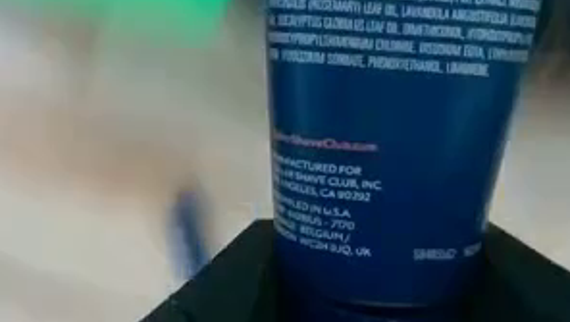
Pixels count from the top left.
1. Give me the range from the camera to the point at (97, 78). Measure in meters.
It's about 0.242 m away.
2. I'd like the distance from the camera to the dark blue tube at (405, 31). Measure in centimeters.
Looks like 6.6 cm.
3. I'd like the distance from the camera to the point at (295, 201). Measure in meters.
Roughly 0.078 m from the viewpoint.
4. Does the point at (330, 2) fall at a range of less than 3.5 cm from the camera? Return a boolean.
false
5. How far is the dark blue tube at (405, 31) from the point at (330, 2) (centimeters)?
That's roughly 0.9 cm.
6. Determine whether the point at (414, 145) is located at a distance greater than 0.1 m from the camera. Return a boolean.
false
